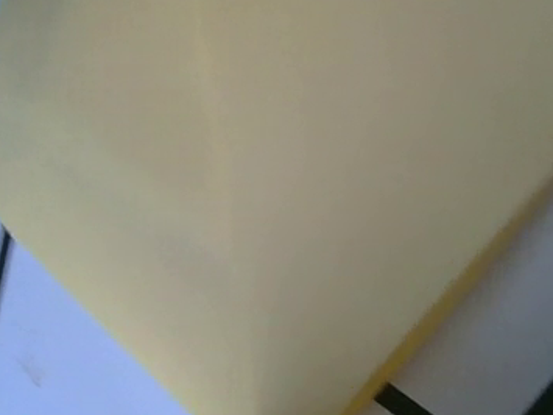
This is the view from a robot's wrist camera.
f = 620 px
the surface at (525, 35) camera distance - 7 centimeters.
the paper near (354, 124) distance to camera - 9 centimeters.
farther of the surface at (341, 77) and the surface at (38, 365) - The surface at (38, 365).
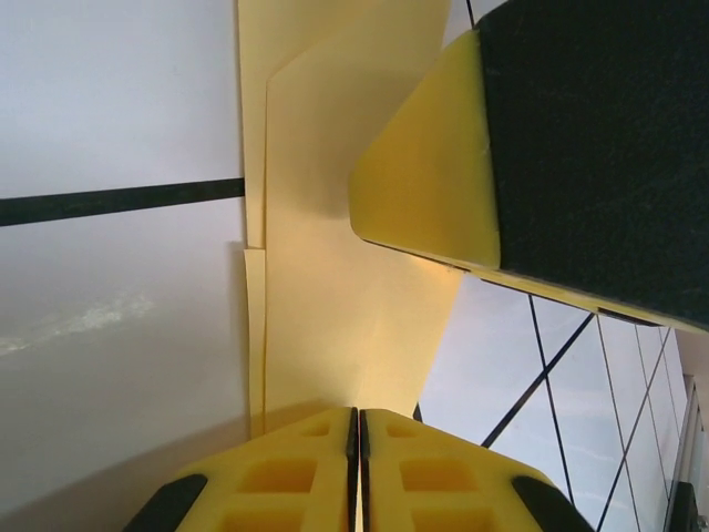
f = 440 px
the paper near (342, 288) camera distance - 11 centimeters.
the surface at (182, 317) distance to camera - 8 centimeters.
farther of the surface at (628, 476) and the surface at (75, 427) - The surface at (628, 476).
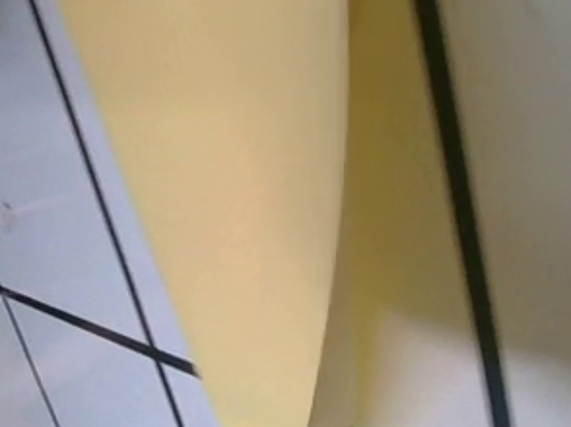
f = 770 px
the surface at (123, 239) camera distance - 17 centimeters.
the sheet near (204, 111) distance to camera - 13 centimeters.
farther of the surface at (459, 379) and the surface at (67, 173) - The surface at (67, 173).
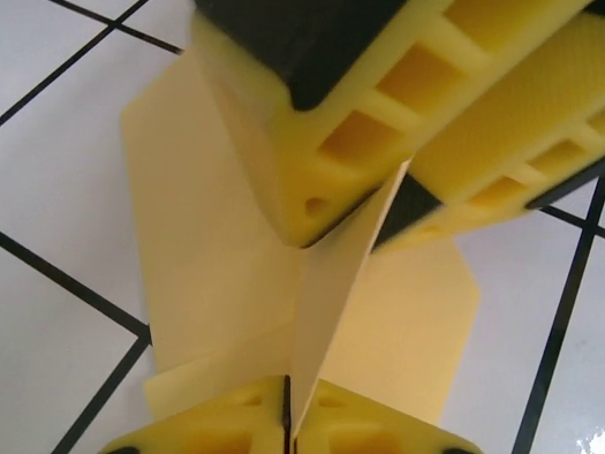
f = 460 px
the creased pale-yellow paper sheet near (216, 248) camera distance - 14 centimeters.
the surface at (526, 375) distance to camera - 12 centimeters.
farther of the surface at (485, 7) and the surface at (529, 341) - The surface at (529, 341).
